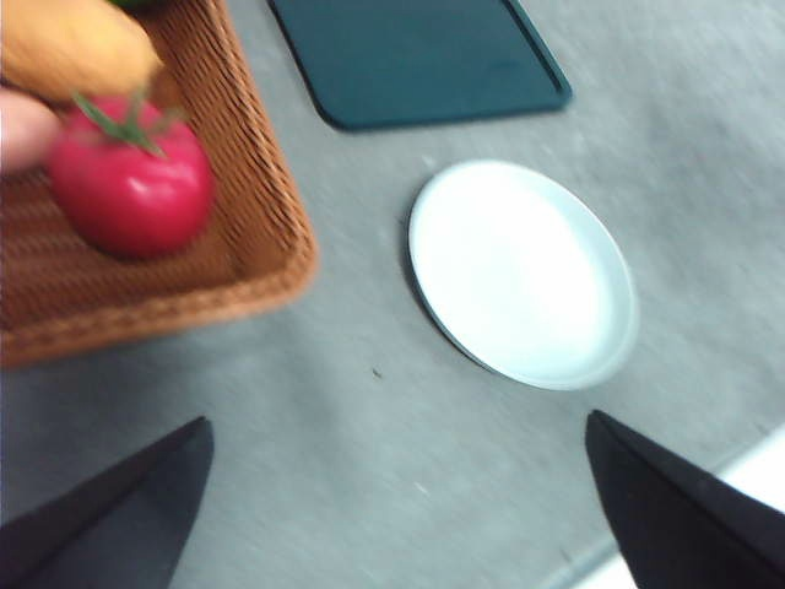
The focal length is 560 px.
The plate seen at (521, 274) right of the gripper? (Y/N)

Y

Does the basket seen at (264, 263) lie closer than 40 cm to the tips of the claw? (Y/N)

Y

how far ahead of the gripper tips is the plate along its axis
I need it in centimeters. Roughly is fine.

30

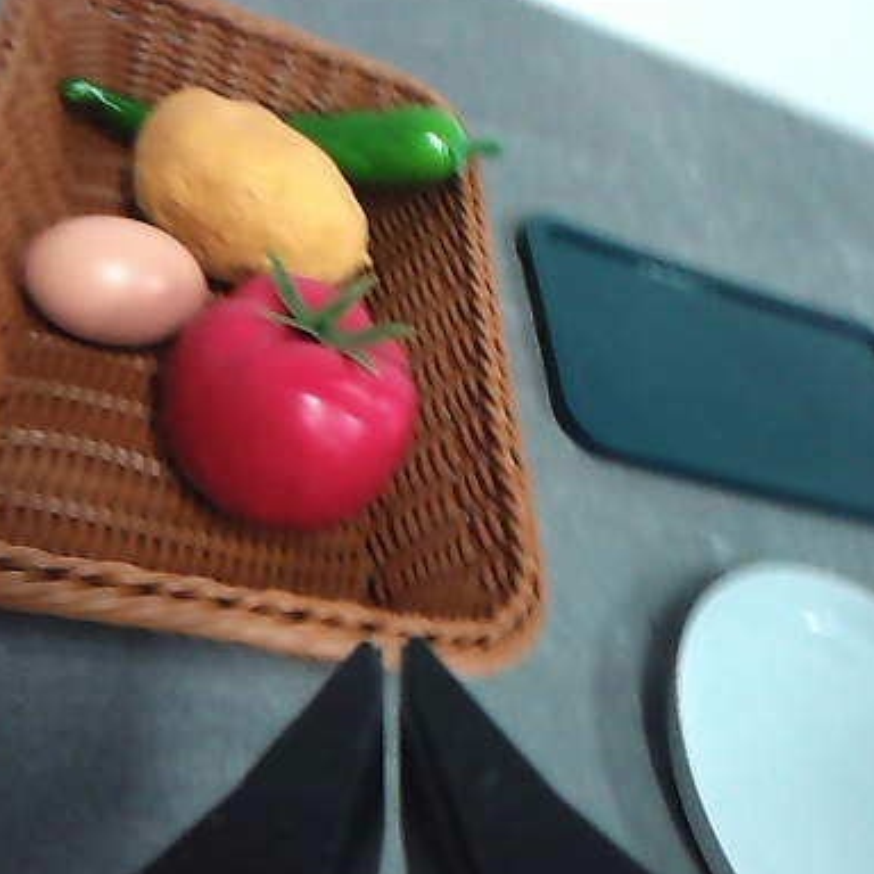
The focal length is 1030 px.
The glossy red tomato right of the gripper? (Y/N)

N

Does the green pepper lie closer than 58 cm to the tips of the claw? (Y/N)

Y

how far ahead of the gripper tips is the orange fruit along its axis
I need it in centimeters. Roughly is fine.

27

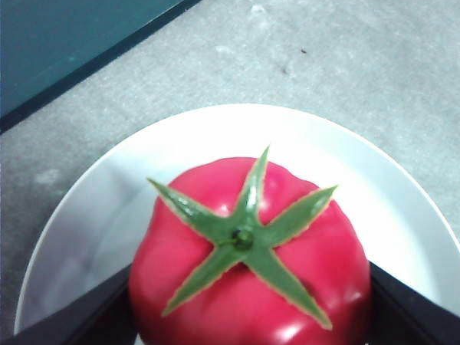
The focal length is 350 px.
The plate seen at (399, 205) right of the gripper? (Y/N)

Y

Does the tomato seen at (249, 291) lie closer than 5 cm to the tips of the claw? (Y/N)

Y

how far ahead of the gripper tips is the plate seen at (399, 205) along its axis
I need it in centimeters. Roughly is fine.

6

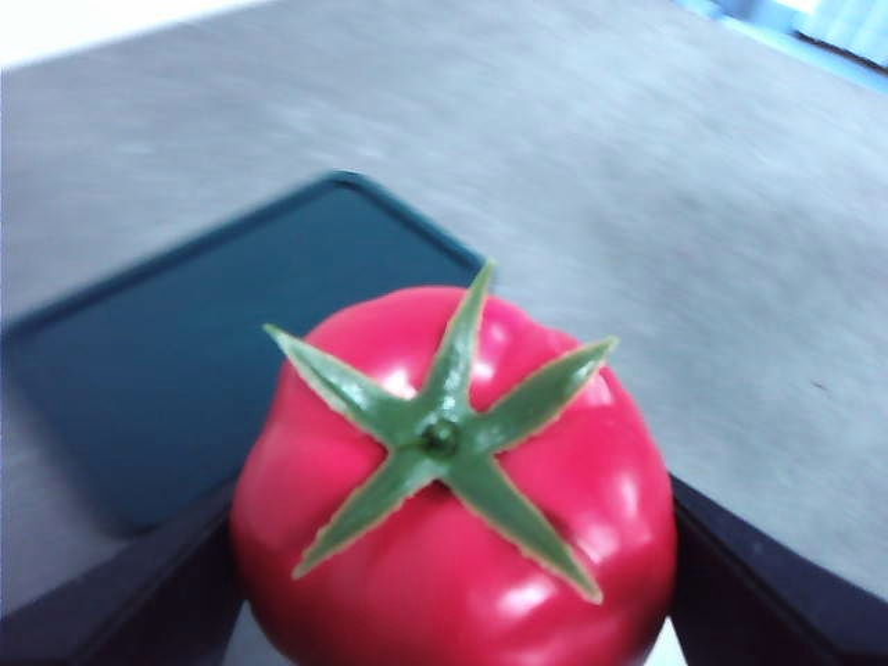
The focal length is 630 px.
Does the tomato seen at (451, 486) lie closer than 4 cm to the tips of the claw? (Y/N)

Y

